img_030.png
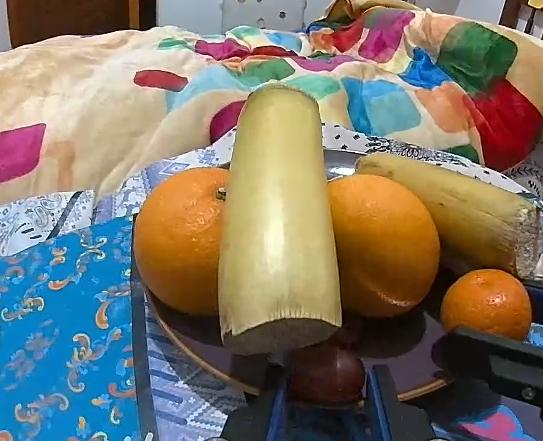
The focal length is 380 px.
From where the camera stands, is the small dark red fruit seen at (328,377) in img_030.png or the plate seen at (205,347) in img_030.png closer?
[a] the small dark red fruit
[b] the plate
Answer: [a] the small dark red fruit
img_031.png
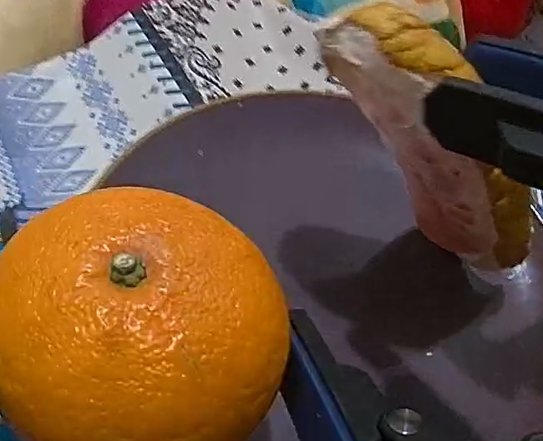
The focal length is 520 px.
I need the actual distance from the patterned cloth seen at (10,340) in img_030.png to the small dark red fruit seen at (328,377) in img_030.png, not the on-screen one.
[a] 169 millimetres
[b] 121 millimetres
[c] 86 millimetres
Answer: [a] 169 millimetres
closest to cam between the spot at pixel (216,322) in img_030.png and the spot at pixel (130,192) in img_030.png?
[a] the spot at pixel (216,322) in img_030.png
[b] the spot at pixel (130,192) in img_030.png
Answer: [a] the spot at pixel (216,322) in img_030.png
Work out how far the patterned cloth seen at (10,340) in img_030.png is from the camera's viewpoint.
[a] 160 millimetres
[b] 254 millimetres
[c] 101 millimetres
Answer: [a] 160 millimetres
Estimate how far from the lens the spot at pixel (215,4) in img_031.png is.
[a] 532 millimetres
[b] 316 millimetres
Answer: [b] 316 millimetres
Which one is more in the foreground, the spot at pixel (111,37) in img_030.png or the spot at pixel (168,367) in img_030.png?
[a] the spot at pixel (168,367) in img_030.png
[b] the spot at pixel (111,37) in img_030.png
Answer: [a] the spot at pixel (168,367) in img_030.png
